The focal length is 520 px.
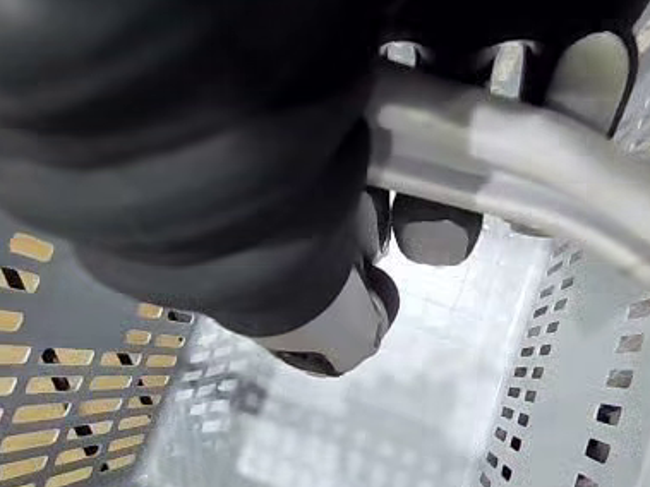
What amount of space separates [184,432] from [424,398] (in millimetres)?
162

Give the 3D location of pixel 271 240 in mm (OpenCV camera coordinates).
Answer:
(-7, 0, 66)

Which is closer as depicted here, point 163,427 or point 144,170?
point 144,170

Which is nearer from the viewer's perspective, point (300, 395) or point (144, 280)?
point (144, 280)

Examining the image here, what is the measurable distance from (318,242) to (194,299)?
0.062ft

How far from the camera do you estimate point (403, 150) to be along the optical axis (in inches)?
2.73

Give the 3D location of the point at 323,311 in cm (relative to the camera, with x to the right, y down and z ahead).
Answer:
(0.0, 1.1, 8.5)

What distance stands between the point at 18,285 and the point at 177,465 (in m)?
0.178

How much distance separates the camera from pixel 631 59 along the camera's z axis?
0.274 ft

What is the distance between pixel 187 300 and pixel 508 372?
0.974ft

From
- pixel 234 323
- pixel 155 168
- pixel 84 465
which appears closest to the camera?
pixel 155 168

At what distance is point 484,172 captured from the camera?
7.0 centimetres

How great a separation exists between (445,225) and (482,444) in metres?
0.268

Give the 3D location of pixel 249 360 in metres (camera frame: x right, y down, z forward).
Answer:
(-0.051, 0.080, 0.349)

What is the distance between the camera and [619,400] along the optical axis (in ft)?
0.571

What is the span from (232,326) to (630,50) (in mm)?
77

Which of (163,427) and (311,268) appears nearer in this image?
(311,268)

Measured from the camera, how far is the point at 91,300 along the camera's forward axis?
0.852ft

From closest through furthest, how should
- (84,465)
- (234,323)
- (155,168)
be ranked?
(155,168) < (234,323) < (84,465)

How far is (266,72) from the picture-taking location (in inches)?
2.04

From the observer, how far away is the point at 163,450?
341 millimetres

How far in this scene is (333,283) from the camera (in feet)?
0.264

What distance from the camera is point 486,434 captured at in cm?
32.2
